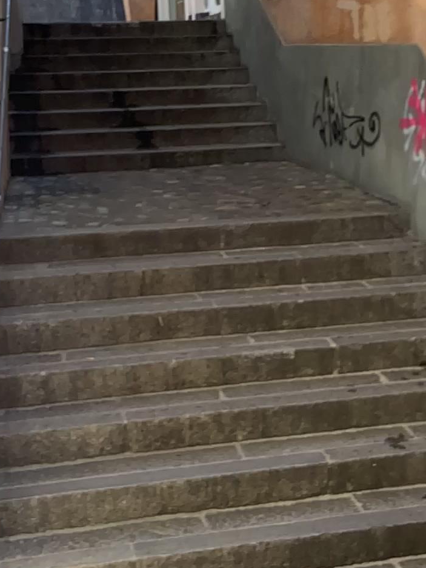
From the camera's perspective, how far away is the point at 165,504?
416 cm

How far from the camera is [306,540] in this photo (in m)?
4.07

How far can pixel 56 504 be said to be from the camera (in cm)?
414

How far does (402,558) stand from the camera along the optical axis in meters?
4.09

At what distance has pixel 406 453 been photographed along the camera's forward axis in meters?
4.46

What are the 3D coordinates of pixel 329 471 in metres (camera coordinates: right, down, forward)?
(0.52, 0.83, 4.36)

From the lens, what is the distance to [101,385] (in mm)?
4630

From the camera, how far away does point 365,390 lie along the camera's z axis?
472 centimetres

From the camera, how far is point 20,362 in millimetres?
4703

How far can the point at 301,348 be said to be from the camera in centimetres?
493
